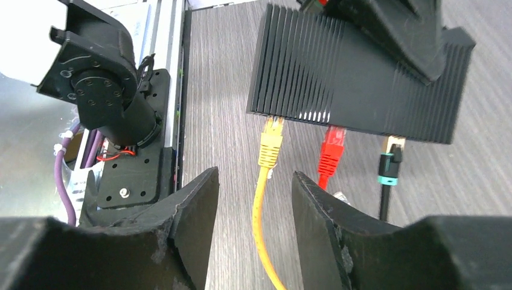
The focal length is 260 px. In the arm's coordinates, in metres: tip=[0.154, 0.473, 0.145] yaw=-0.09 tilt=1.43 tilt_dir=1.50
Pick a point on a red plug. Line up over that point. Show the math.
Red plug: pixel (331, 151)
Spot straight below the gripper: (269, 230)
Offset right in the picture ≈ 0.051 m
Offset up in the picture ≈ 0.026 m
Picture right, in the arm's axes = (cos(yaw), sin(yaw)) = (cos(-0.09), sin(-0.09)) = (0.996, -0.090)
Picture up, in the arm's axes = (-sin(yaw), cos(yaw)) = (0.090, 0.996)
Move = offset right * picture right + offset up * picture up = 0.051 * (0.996, -0.090) + 0.026 * (0.090, 0.996) = (0.053, 0.021) m
Goal = tip + move = (0.154, 0.473) + (0.053, 0.021) = (0.207, 0.494) m
Length of the move = sqrt(0.053^2 + 0.021^2) = 0.057 m
Already lined up (within 0.02 m)? 0.057 >= 0.02, so no
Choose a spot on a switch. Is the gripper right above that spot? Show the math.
Switch: pixel (357, 79)
Spot straight below the gripper: (269, 230)
Offset right in the picture ≈ 0.068 m
Offset up in the picture ≈ 0.058 m
Picture right, in the arm's axes = (cos(yaw), sin(yaw)) = (cos(-0.09), sin(-0.09)) = (0.996, -0.090)
Picture up, in the arm's axes = (-sin(yaw), cos(yaw)) = (0.090, 0.996)
Move = offset right * picture right + offset up * picture up = 0.068 * (0.996, -0.090) + 0.058 * (0.090, 0.996) = (0.073, 0.052) m
Goal = tip + move = (0.154, 0.473) + (0.073, 0.052) = (0.227, 0.525) m
Length of the move = sqrt(0.073^2 + 0.052^2) = 0.090 m
Lined up (within 0.02 m)? 0.090 >= 0.02, so no
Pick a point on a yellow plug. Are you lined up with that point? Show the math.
Yellow plug: pixel (270, 142)
Spot straight below the gripper: (269, 230)
Offset right in the picture ≈ 0.011 m
Offset up in the picture ≈ 0.026 m
Picture right, in the arm's axes = (cos(yaw), sin(yaw)) = (cos(-0.09), sin(-0.09)) = (0.996, -0.090)
Picture up, in the arm's axes = (-sin(yaw), cos(yaw)) = (0.090, 0.996)
Move = offset right * picture right + offset up * picture up = 0.011 * (0.996, -0.090) + 0.026 * (0.090, 0.996) = (0.013, 0.025) m
Goal = tip + move = (0.154, 0.473) + (0.013, 0.025) = (0.167, 0.498) m
Length of the move = sqrt(0.013^2 + 0.025^2) = 0.028 m
Lined up (within 0.02 m)? 0.028 >= 0.02, so no
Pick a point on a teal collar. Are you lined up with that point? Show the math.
Teal collar: pixel (387, 180)
Spot straight below the gripper: (269, 230)
Offset right in the picture ≈ 0.090 m
Offset up in the picture ≈ 0.011 m
Picture right, in the arm's axes = (cos(yaw), sin(yaw)) = (cos(-0.09), sin(-0.09)) = (0.996, -0.090)
Picture up, in the arm's axes = (-sin(yaw), cos(yaw)) = (0.090, 0.996)
Move = offset right * picture right + offset up * picture up = 0.090 * (0.996, -0.090) + 0.011 * (0.090, 0.996) = (0.091, 0.003) m
Goal = tip + move = (0.154, 0.473) + (0.091, 0.003) = (0.245, 0.476) m
Length of the move = sqrt(0.091^2 + 0.003^2) = 0.091 m
Lined up (within 0.02 m)? 0.091 >= 0.02, so no
